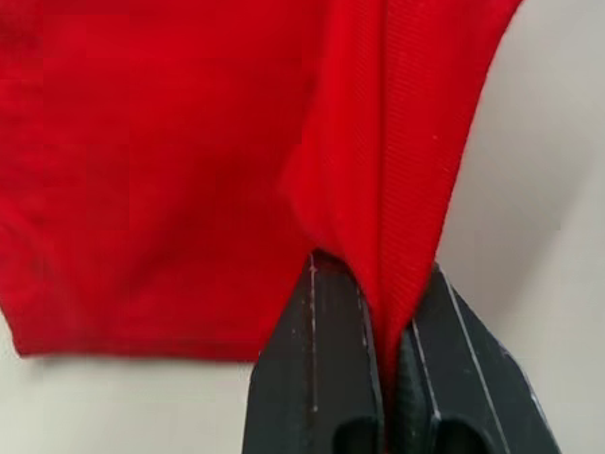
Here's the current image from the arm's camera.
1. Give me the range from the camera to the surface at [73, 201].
16.3 centimeters
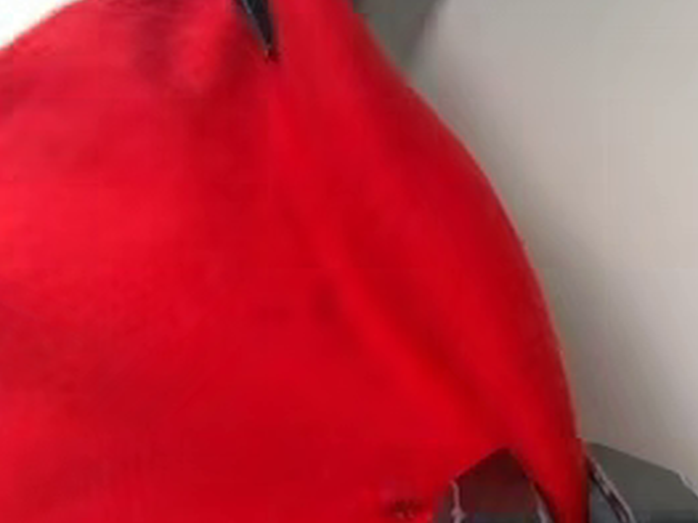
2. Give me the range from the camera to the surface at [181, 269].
14.7 centimeters
